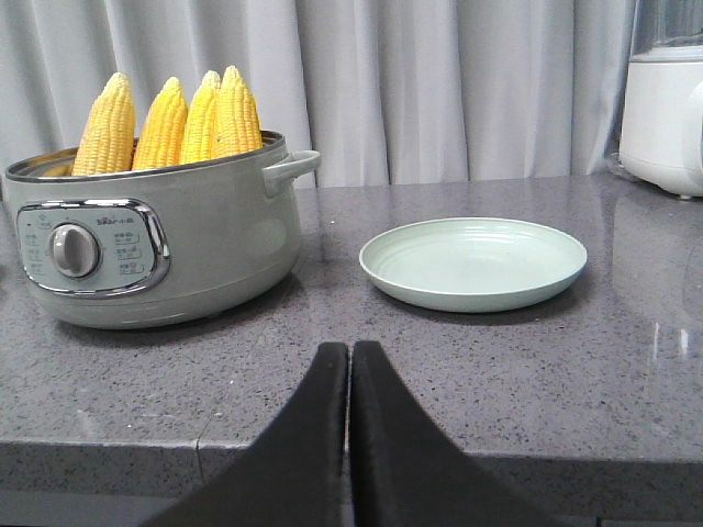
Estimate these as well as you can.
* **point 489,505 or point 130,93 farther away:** point 130,93
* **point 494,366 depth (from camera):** 36 cm
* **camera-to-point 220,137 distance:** 52 cm
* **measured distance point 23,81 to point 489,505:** 109 cm
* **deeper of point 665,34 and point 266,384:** point 665,34
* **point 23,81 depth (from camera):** 94 cm
